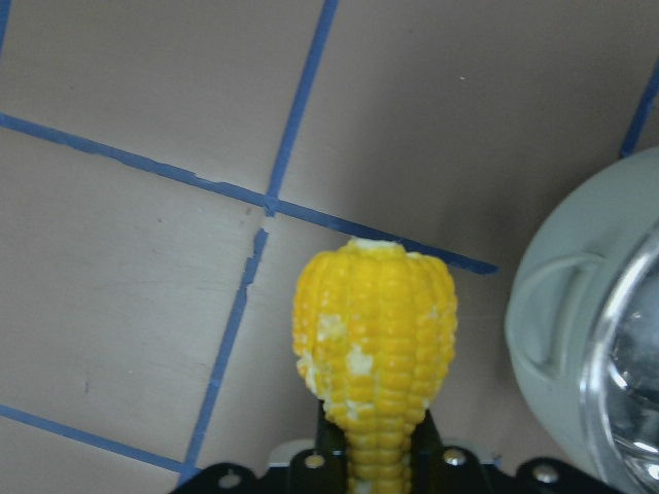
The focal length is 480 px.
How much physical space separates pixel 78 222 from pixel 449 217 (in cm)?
29.1

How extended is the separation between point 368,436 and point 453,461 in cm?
2.3

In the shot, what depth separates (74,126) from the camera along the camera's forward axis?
0.369m

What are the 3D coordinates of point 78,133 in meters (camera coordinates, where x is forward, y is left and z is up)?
(0.370, 0.197, 0.090)

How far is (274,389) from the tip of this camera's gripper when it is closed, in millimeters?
244

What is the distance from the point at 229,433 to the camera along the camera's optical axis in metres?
0.396

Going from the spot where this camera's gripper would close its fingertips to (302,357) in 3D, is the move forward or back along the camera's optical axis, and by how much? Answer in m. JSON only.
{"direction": "back", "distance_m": 0.023}

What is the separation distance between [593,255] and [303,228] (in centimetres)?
20.1

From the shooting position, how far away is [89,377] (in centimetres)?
39.6

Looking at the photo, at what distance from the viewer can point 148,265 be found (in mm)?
381

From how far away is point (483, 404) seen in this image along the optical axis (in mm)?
382

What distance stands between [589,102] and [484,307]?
0.555 ft

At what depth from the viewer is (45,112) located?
0.369m

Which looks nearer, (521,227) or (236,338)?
(521,227)

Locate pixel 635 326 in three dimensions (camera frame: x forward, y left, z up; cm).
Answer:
(32.9, -21.0, -5.4)

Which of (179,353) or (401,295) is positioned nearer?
(401,295)

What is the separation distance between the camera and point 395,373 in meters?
0.123

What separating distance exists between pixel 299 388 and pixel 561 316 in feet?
0.699

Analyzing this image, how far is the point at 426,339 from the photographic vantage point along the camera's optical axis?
0.126 metres

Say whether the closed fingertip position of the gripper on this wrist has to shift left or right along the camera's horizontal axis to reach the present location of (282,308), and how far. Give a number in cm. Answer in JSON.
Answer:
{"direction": "left", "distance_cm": 5.2}

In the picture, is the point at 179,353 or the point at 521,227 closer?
the point at 521,227

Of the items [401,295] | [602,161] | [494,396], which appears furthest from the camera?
[494,396]

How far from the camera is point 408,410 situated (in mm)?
127

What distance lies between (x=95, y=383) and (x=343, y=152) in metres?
0.278

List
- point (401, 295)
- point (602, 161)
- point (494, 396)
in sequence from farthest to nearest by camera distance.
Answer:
point (494, 396) → point (602, 161) → point (401, 295)

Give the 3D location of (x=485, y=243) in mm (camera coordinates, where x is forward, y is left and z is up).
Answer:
(365, -117, 4)

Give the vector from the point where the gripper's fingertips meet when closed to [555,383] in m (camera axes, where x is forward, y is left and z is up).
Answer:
(0.098, -0.108, -0.015)
